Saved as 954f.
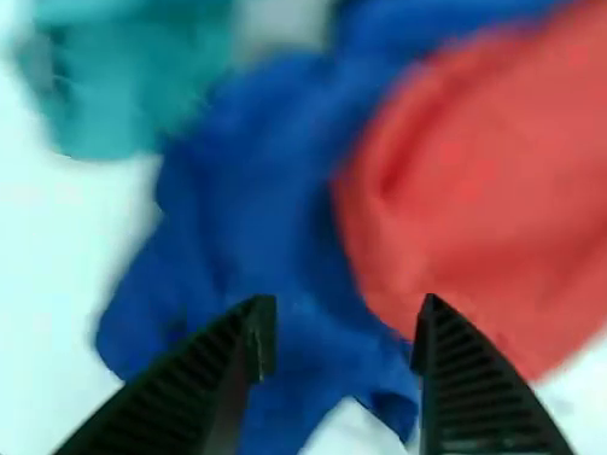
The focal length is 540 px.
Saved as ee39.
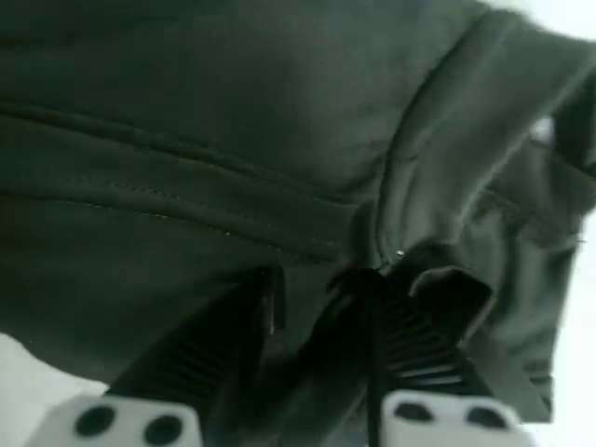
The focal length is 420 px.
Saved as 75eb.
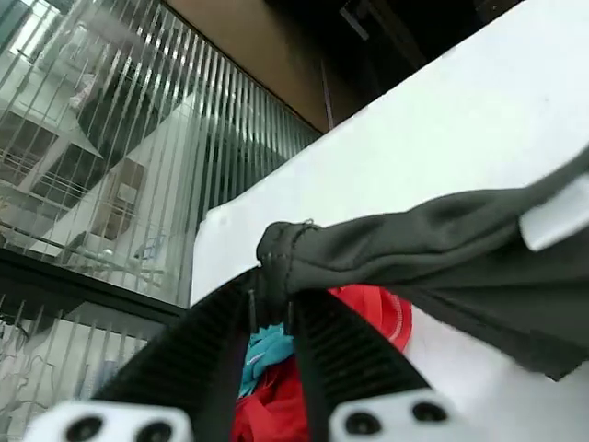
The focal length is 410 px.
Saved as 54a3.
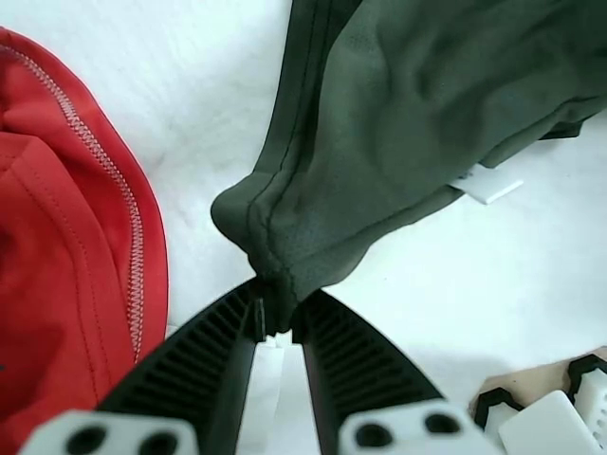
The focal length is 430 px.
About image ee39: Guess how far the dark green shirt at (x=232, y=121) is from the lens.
Roughly 0.126 meters from the viewpoint.
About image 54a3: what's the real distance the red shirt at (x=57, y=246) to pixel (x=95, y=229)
They're about 0.019 meters apart.
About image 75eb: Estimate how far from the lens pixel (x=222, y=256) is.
Its depth is about 0.659 meters.
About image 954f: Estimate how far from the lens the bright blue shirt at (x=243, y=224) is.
That's 0.216 meters.
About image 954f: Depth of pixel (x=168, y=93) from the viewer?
About 0.261 meters from the camera.
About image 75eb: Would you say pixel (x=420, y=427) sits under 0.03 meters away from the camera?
no
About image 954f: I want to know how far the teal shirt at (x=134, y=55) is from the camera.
Looks like 0.258 meters.
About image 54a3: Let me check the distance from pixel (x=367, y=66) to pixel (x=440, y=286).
I'd say 0.125 meters.
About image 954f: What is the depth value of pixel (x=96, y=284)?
0.317 meters or so.
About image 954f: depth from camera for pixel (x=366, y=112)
I'd estimate 0.212 meters.
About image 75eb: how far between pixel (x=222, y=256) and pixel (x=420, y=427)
Just about 0.605 meters.
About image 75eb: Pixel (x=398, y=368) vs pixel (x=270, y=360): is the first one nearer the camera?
yes
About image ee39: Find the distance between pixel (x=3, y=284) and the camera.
Estimated at 0.122 meters.
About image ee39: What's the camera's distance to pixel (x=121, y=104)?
Somewhere near 0.122 meters.
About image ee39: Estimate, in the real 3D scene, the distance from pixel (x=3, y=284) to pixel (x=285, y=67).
It's about 0.103 meters.
